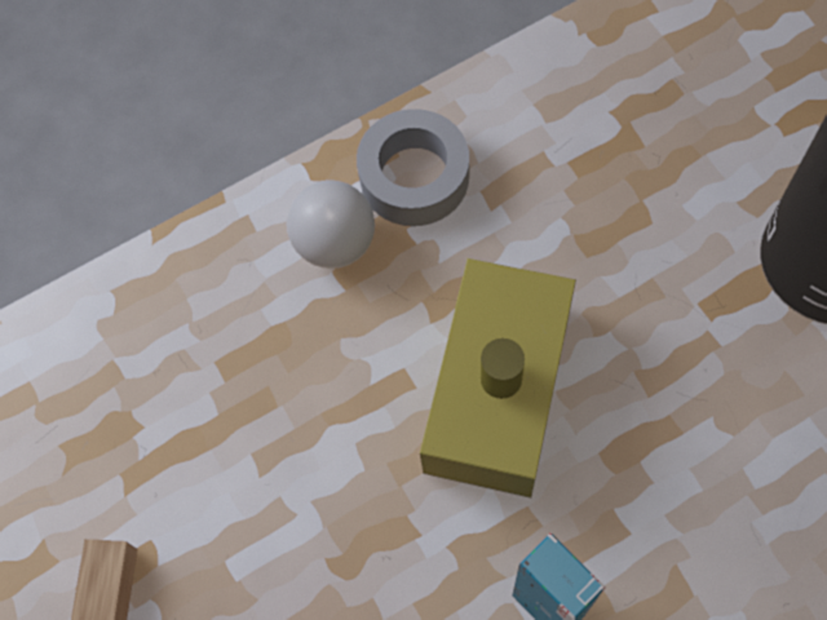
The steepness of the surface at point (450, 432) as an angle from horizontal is 0°.
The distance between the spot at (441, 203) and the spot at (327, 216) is 57 mm.
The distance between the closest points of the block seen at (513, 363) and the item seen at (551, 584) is 30 mm.
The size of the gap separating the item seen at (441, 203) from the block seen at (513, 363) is 37 mm.
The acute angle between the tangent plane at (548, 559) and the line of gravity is 90°.
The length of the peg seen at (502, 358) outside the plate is 24 mm.
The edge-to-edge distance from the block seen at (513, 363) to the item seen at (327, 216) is 46 mm.
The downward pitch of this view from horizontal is 68°.
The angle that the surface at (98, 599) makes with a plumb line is 90°.
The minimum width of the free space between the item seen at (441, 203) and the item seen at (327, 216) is 4 mm.
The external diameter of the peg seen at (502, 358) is 17 mm.
